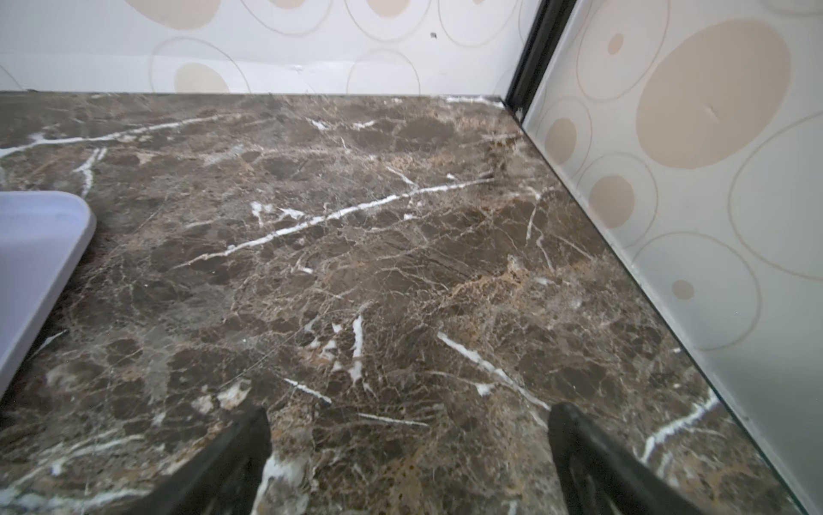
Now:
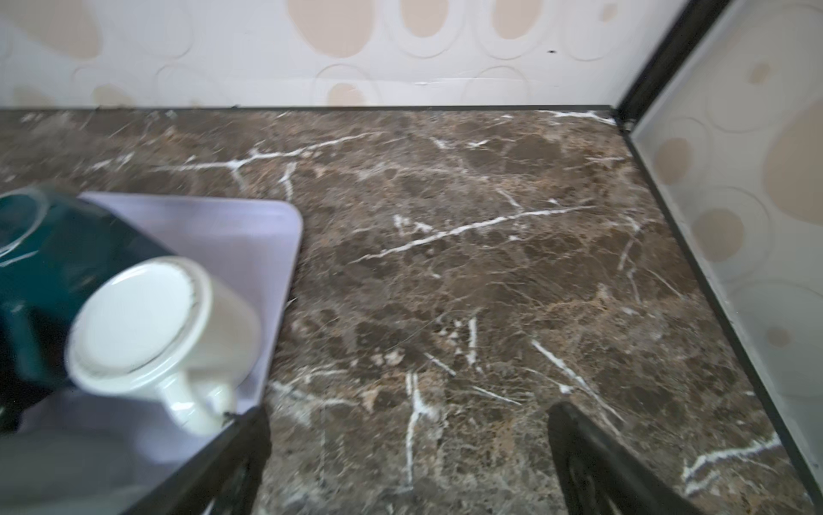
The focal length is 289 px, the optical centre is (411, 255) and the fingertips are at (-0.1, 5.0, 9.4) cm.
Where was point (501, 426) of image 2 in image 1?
[400, 465]
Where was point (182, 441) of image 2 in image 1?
out of view
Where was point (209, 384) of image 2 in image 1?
out of view
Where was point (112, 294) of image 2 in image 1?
out of view
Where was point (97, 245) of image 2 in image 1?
out of view
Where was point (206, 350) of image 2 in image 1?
out of view
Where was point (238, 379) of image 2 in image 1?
out of view
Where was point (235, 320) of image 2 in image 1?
out of view
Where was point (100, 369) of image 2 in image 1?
out of view
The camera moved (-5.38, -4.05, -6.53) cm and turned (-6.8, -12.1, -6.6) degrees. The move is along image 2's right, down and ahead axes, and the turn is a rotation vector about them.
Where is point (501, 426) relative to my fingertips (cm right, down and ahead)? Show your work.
In image 1: (400, 465)
Lens distortion: small
With the camera's turn undone = (400, 465) rotated by (6.8, 12.1, 6.6) degrees = (439, 419)
Shift in x = 439 − 501 = -62 px
Pixels from centre = 439 − 411 = 28 px
Depth = (focal length × move right − pixels from centre × move ahead) / shift = (289 × (-5.38) − 28 × (-6.53)) / (-62) = (-1554.82 − (-182.84)) / (-62) = -1371.98 / (-62) = 22.1 cm
Right of the camera ≈ 6.9 cm
Down from the camera ≈ 12.3 cm
Offset = (right, down, depth) − fingertips = (6.9, 12.3, 22.1) − (-0.1, 5.0, 9.4) = (7.0, 7.3, 12.7) cm
Between the fingers? no
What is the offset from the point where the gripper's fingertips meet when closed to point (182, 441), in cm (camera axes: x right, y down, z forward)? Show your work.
In image 1: out of view, so can't triangulate
Depth ≈ 21.7 cm
Right of the camera ≈ -17.4 cm
Down from the camera ≈ 13.2 cm
Offset = (right, down, depth) − fingertips = (-17.4, 13.2, 21.7) − (-0.1, 5.0, 9.4) = (-17.3, 8.2, 12.3) cm
Between the fingers? no
